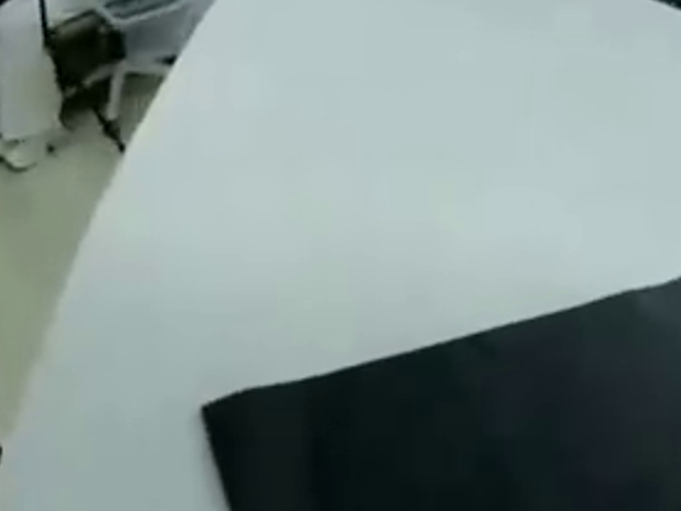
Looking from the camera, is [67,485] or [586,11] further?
[586,11]

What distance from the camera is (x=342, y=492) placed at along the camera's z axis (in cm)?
16.1

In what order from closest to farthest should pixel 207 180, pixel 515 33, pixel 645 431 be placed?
pixel 645 431, pixel 207 180, pixel 515 33

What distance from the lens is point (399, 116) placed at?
33.8 centimetres

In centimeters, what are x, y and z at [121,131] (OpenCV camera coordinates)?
(-79.4, -49.2, 180.1)

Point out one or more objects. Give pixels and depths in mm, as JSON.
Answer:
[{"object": "garment", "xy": [537, 470], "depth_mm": 170}, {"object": "white table", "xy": [426, 114], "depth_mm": 344}]

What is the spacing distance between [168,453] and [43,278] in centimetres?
136.5

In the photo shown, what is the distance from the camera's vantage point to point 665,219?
0.29 metres

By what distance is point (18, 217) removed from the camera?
148.4 cm

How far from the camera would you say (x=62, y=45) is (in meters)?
1.59

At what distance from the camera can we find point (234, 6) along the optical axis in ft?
1.67

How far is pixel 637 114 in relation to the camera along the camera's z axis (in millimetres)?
392

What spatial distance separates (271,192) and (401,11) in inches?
13.34

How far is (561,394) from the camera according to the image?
0.633ft

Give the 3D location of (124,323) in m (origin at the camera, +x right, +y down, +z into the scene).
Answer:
(-0.093, 0.027, 0.211)

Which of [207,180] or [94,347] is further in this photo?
[207,180]

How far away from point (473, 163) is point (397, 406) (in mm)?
174

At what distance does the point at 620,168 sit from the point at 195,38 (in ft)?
1.20
